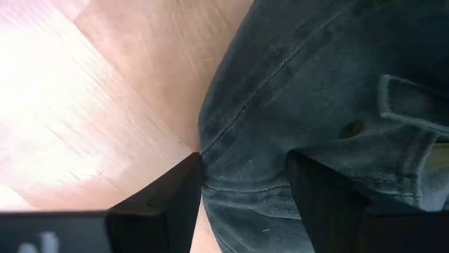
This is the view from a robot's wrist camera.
[INFO] end effector lateral offset to the cloth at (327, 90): right by 32 mm
[INFO] viewer distance to the cloth: 93 mm
